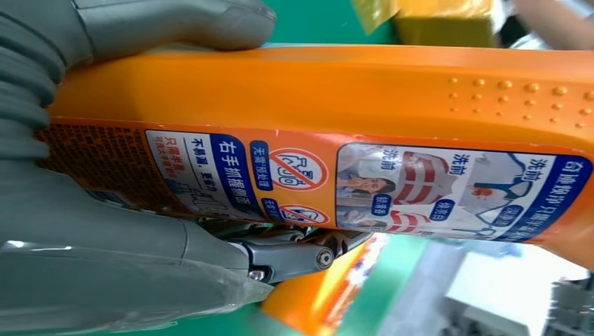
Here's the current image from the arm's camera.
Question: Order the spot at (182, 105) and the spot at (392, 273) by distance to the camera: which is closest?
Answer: spot at (182, 105)

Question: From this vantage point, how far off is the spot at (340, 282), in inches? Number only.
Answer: 13.6

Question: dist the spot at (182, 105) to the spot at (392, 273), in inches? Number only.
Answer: 23.2

